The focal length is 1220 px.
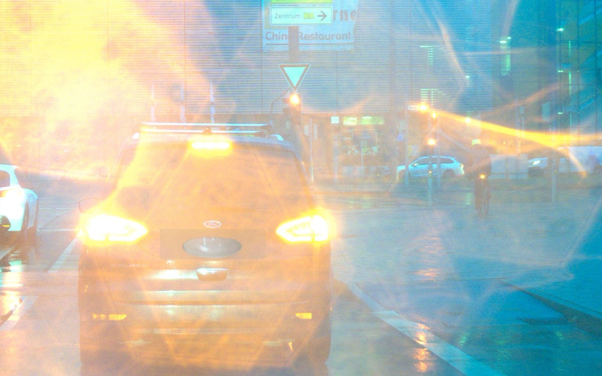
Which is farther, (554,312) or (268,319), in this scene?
(554,312)

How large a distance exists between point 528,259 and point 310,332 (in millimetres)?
9087

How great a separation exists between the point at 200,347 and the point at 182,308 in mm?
281

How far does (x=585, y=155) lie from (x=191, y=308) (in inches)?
2597

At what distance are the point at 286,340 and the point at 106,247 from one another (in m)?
1.35

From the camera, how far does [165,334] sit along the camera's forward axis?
8016 millimetres

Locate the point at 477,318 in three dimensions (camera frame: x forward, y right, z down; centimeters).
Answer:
(1212, 175, 129)

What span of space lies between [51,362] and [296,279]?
5.57ft

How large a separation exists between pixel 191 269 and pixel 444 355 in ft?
8.85

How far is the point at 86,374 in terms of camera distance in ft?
26.2

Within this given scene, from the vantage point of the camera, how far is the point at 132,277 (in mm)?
8079

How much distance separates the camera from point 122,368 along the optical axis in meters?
8.01

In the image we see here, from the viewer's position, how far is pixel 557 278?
48.3 ft

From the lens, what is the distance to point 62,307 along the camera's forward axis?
8089 millimetres

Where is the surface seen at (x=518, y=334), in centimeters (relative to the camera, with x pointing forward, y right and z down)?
(1116, 198, 133)

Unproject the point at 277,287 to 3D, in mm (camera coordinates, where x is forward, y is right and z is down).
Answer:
(8179, -158, 666)

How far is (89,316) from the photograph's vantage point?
8063mm

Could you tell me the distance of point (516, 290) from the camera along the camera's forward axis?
46.2 ft

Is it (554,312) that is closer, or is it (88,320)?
(88,320)

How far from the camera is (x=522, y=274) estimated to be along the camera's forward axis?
49.9 feet
